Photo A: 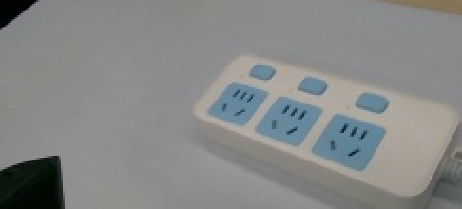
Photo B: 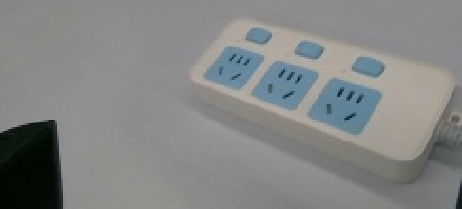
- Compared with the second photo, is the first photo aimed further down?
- no
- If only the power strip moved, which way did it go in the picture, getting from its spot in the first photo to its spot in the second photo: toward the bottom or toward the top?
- toward the top
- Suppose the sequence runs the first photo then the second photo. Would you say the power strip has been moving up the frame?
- yes
